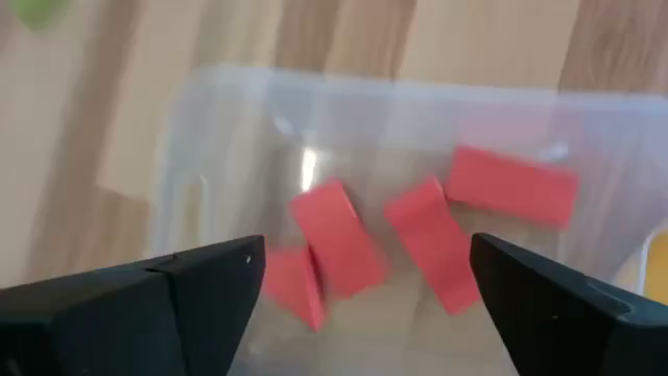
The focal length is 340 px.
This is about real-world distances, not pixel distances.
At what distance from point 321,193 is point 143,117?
13.1 centimetres

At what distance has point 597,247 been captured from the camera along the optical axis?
179 millimetres

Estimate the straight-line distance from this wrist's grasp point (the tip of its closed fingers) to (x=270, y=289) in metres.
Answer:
0.088

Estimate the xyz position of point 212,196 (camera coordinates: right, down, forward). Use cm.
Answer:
(-7.6, 0.4, 20.5)

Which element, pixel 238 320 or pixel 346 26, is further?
pixel 346 26

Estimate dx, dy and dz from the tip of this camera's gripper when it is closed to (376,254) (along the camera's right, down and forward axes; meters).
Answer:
(0.009, 0.012, 0.059)

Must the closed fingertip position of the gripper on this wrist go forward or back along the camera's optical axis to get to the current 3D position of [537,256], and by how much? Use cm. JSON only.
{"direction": "back", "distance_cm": 2.3}

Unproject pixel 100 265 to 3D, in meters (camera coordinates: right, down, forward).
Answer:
(-0.151, 0.048, 0.213)

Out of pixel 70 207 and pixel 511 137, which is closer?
pixel 511 137

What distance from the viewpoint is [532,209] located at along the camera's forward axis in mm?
164

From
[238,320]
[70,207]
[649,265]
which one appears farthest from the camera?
[70,207]

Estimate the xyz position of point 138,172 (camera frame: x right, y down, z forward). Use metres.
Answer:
(-0.126, -0.011, 0.212)

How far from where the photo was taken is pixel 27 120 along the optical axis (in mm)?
222

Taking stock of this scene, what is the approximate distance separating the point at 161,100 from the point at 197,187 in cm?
6.0

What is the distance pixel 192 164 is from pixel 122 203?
53 mm

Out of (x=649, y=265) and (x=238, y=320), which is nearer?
(x=238, y=320)

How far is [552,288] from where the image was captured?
0.232 feet

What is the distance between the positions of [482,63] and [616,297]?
0.156 metres

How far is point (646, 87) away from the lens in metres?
0.177

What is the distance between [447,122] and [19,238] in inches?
11.13

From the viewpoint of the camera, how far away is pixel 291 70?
0.659 feet

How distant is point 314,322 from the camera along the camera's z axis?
17.0cm

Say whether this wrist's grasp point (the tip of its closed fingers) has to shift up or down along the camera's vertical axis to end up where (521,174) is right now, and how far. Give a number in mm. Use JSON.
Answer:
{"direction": "up", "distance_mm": 27}

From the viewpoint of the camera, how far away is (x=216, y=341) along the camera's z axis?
0.244ft

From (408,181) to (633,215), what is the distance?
0.119m

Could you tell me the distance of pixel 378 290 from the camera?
0.625ft

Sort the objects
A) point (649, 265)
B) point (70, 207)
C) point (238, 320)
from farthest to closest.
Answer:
point (70, 207) > point (649, 265) > point (238, 320)
